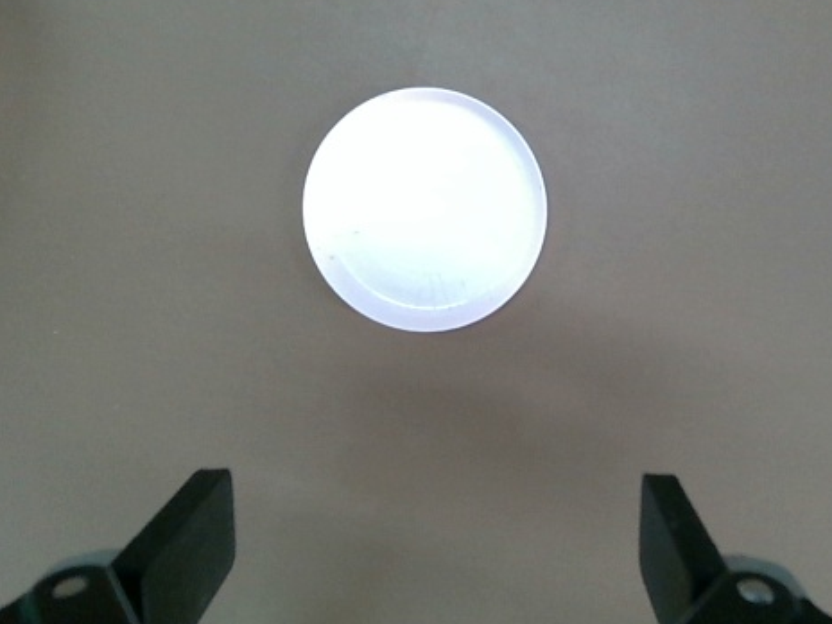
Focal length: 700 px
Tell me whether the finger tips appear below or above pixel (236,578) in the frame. The finger tips appear above pixel (236,578) in the frame.
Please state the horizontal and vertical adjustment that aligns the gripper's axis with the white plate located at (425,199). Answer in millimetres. It's 34 millimeters left and 45 millimeters up.
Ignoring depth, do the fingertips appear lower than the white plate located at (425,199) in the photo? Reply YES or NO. YES.
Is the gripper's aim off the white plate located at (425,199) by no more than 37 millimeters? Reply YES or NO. NO
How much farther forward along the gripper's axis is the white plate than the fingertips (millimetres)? That'd be 384 millimeters.
